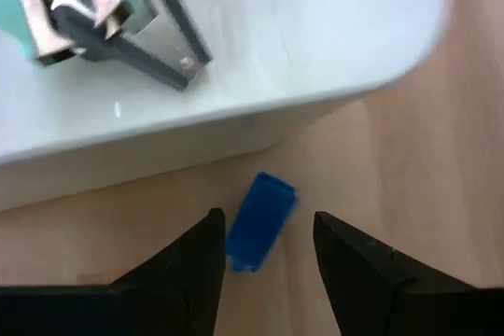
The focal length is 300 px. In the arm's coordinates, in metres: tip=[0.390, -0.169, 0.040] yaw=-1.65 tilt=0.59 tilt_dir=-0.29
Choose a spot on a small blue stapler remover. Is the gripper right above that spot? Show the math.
Small blue stapler remover: at (259, 221)
Spot straight below the gripper: (257, 227)
Offset right in the picture: about 0.002 m
Offset up in the picture: about 0.003 m
Picture right, in the arm's axes = (cos(yaw), sin(yaw)) = (cos(-1.65), sin(-1.65)) = (-0.079, -0.997)
Picture up, in the arm's axes = (-sin(yaw), cos(yaw)) = (0.997, -0.079)
Move = offset right * picture right + offset up * picture up = 0.002 * (-0.079, -0.997) + 0.003 * (0.997, -0.079) = (0.003, -0.002) m
Goal = tip + move = (0.390, -0.169) + (0.003, -0.002) = (0.393, -0.171) m
Length of the move = sqrt(0.003^2 + (-0.002)^2) = 0.004 m
Lined up (within 0.02 m)? 0.004 < 0.02, so yes
